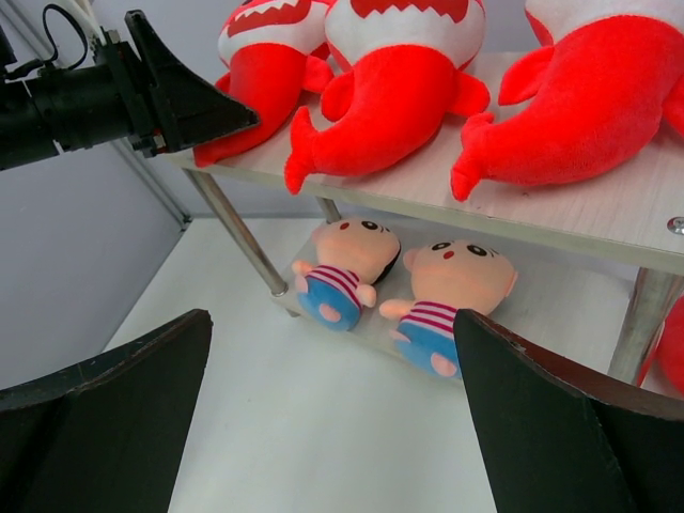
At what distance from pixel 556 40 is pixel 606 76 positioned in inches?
2.24

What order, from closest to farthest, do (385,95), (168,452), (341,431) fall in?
(168,452) → (385,95) → (341,431)

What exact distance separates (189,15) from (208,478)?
67.3 cm

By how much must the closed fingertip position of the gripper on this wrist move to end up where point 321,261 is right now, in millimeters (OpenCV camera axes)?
(-25, -18, 434)

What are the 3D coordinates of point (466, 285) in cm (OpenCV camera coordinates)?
(13.8, 2.9, 46.2)

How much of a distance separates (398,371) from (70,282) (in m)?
0.672

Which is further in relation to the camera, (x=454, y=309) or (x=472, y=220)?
(x=454, y=309)

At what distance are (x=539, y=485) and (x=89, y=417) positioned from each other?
9.2 cm

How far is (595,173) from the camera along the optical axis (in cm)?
23.4

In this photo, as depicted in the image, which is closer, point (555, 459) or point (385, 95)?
point (555, 459)

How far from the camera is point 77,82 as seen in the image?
1.035 ft

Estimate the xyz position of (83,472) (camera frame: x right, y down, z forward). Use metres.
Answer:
(-0.047, 0.038, 0.075)

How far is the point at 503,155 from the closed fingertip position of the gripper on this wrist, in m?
0.145

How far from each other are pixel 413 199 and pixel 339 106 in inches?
3.73

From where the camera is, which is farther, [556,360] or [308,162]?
[308,162]

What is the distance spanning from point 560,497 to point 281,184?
323 millimetres

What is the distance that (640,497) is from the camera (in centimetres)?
6.3

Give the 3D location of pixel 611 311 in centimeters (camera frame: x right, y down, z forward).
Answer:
(31.2, 5.9, 47.9)

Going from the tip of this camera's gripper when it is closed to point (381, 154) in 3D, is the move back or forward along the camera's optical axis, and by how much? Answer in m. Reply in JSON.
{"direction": "forward", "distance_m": 0.141}

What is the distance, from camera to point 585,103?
0.716 ft

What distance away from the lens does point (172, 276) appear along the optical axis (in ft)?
2.932

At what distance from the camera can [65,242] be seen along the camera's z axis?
81.2cm

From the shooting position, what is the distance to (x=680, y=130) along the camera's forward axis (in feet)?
0.762

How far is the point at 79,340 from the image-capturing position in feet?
2.774

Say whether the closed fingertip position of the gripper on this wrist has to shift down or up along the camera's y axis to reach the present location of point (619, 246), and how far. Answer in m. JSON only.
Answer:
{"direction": "up", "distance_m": 0.027}

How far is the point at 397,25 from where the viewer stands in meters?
0.289

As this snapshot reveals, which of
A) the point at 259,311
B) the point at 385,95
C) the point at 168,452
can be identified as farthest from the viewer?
the point at 259,311
